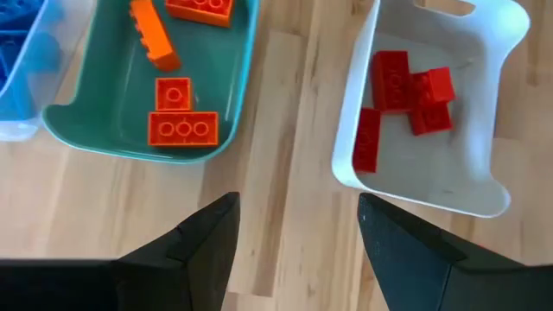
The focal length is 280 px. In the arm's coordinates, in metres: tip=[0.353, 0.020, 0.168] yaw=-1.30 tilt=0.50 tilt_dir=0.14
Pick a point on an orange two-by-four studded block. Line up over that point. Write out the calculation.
Orange two-by-four studded block: pixel (179, 129)
Spot straight below the gripper: (277, 203)
Gap right in the picture ≈ -0.093 m
Gap up in the picture ≈ 0.068 m
Picture right, in the arm's axes = (cos(yaw), sin(yaw)) = (cos(-1.30), sin(-1.30)) = (0.267, -0.964)
Picture up, in the arm's axes = (-sin(yaw), cos(yaw)) = (0.964, 0.267)
Move = gap right × picture right + gap up × picture up = -0.093 × (0.267, -0.964) + 0.068 × (0.964, 0.267) = (0.041, 0.108) m
Target = tip + move = (0.353, 0.020) + (0.041, 0.108) = (0.394, 0.128) m
Length of the move = √(0.041² + 0.108²) = 0.116 m
Lined up before moving (within 0.02 m)? 0.116 ≥ 0.02, so no
